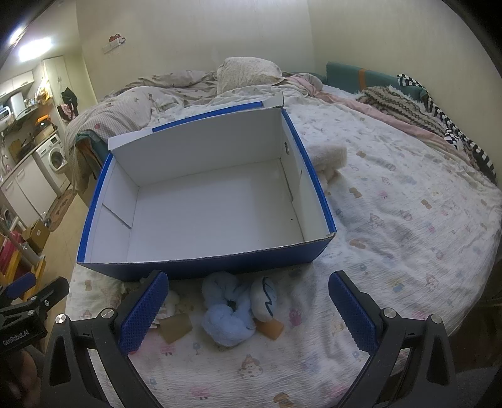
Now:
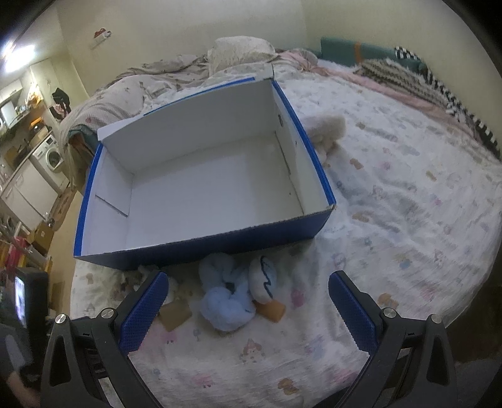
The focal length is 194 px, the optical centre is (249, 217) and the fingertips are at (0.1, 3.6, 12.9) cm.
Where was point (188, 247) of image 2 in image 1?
[192, 265]
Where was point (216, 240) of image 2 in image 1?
[220, 261]
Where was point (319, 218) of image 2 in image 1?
[319, 245]
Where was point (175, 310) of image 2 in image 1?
[176, 323]
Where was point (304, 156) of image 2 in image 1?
[308, 185]
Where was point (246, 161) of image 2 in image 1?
[251, 185]
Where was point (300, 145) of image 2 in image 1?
[305, 174]
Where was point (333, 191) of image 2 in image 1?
[334, 219]
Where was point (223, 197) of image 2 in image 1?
[227, 219]
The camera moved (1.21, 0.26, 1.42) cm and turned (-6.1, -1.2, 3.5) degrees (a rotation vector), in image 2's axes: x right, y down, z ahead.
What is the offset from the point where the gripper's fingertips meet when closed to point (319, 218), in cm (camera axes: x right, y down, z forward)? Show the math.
Match in image 1: (319, 245)
Lens distortion: small
Corrected for the turn = (319, 245) rotated by (6.1, 1.2, -3.5) degrees = (324, 220)
Parallax in x = 324 - 319 = 5 px, too small to triangulate
Depth ~ 17.9 cm
Right of the camera ~ 6.7 cm
Down from the camera ~ 0.1 cm
From the fingertips = (right, down, depth) - fingertips = (6.7, 0.1, 17.9) - (0.1, 3.6, 12.9) = (6.6, -3.5, 5.0) cm
Between the fingers? no
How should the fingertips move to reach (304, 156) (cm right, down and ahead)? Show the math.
Match in image 1: (308, 185)
Lens distortion: small
Corrected for the turn = (308, 185) rotated by (6.1, 1.2, -3.5) degrees = (311, 159)
Parallax in x = 311 - 304 = 7 px, too small to triangulate
Depth ~ 21.2 cm
Right of the camera ~ 6.3 cm
Down from the camera ~ -7.1 cm
From the fingertips = (right, down, depth) - fingertips = (6.3, -7.1, 21.2) - (0.1, 3.6, 12.9) = (6.2, -10.7, 8.3) cm
Between the fingers? no
